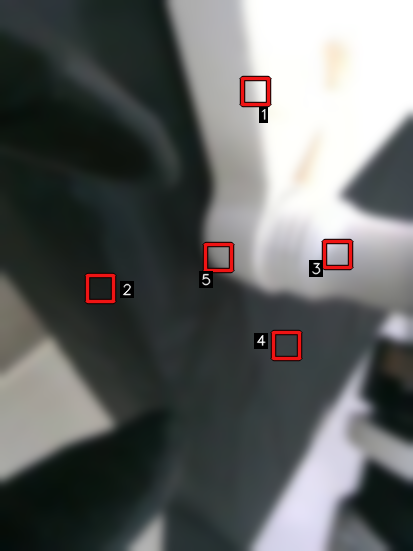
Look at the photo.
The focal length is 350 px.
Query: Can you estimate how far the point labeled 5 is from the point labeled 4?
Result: about 19.6 cm
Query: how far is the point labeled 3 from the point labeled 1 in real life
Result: about 8.2 cm
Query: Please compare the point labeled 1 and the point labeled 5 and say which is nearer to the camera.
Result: the point labeled 1
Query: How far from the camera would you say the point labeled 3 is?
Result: about 16.6 cm
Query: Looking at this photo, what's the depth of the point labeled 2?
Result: about 18.5 cm
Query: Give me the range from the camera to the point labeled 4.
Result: about 37.0 cm
